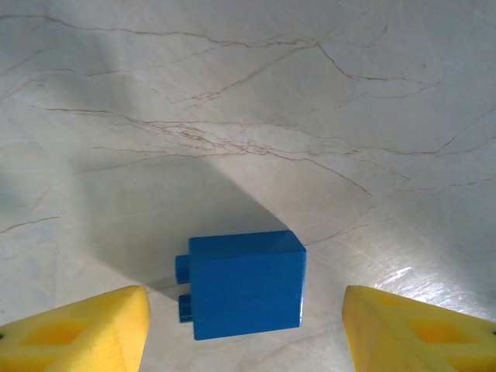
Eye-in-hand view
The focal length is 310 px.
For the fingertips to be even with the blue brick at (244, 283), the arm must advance 0.3 in.
